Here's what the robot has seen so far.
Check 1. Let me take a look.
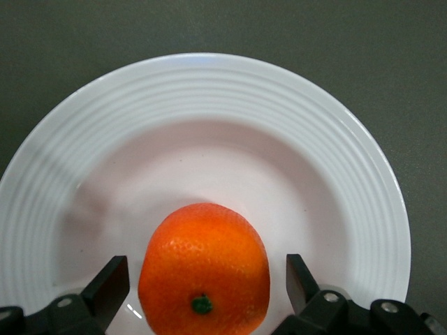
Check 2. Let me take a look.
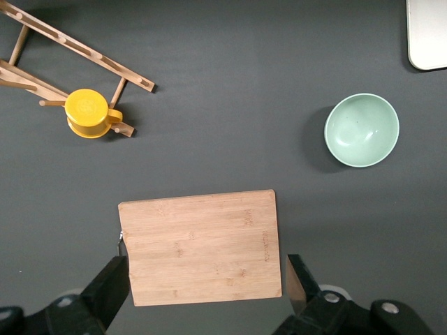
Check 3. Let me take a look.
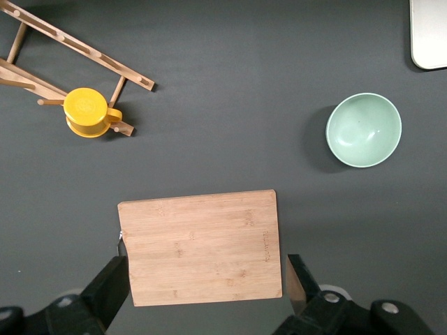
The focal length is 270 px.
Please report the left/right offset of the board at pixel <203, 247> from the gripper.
3.8cm left
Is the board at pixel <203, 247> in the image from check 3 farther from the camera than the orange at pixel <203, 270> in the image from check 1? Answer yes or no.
yes
